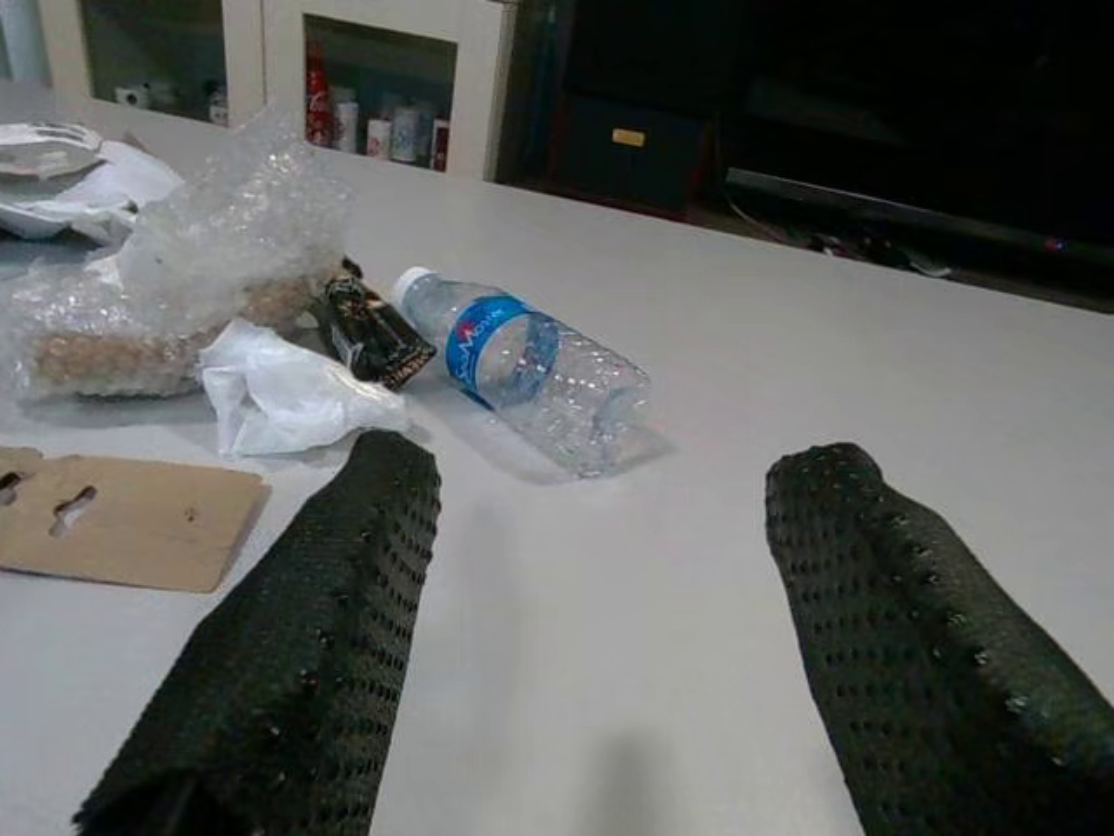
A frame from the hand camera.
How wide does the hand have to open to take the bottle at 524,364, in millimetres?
52 millimetres wide.
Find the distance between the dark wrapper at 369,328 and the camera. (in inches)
That's 13.1 inches.
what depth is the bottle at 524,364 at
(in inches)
It's roughly 12.2 inches from the lens.
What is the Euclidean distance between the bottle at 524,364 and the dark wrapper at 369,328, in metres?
Best guess: 0.078 metres.
